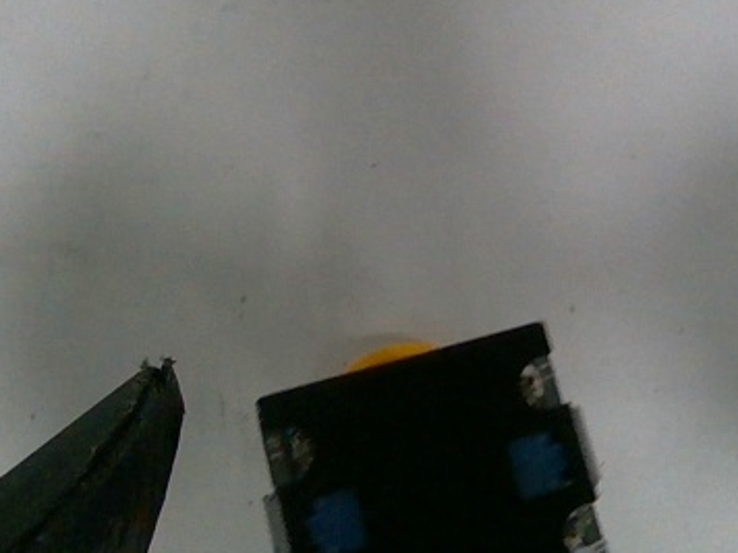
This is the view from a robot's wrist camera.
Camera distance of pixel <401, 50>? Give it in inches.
7.0 inches.
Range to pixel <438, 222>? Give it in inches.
6.7 inches.
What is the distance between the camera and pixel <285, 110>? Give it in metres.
0.175 metres.
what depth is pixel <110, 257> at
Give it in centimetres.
17.1 centimetres.
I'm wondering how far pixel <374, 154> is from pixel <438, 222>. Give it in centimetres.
2.0 centimetres.
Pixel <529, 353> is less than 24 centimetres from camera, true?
Yep.
